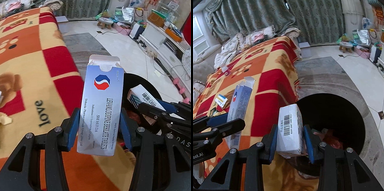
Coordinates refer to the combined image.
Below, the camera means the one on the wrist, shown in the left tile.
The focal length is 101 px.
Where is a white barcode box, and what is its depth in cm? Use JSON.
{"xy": [143, 96], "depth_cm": 15.3}
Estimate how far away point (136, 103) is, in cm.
15.6
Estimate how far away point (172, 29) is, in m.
0.997
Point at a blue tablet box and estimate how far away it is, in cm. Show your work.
Location: (101, 109)
Endpoints: (81, 102), (120, 107)
Apparent span = √((120 - 81)² + (107 - 102)²) = 39 px
Real span ≈ 4.3 cm
Depth = focal length × real span / apparent span = 101 × 4.3 / 39 = 11.1 cm
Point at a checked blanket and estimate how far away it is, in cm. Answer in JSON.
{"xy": [24, 58], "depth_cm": 22.8}
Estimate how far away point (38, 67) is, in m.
0.222
